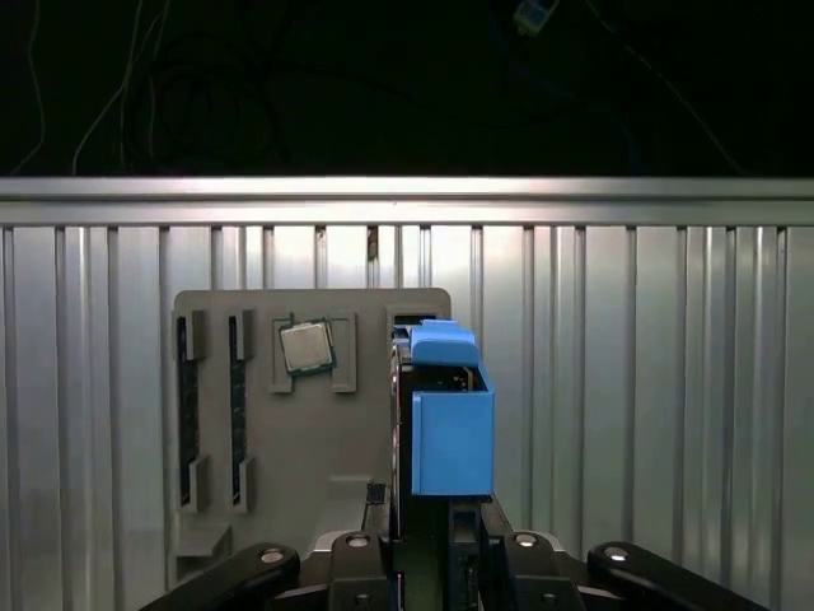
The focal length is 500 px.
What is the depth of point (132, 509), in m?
0.387
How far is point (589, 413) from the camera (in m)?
0.390
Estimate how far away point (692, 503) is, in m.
0.392
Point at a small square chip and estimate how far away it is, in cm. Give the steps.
Location: (307, 340)
Edge pixels: (303, 323), (312, 373)
Size in the image = √((312 - 303)² + (373 - 323)²) = 51 px
Actual size ≈ 3.7 cm
Distance = focal length · actual size / size in the image = 500 · 3.7 / 51 = 36.3 cm
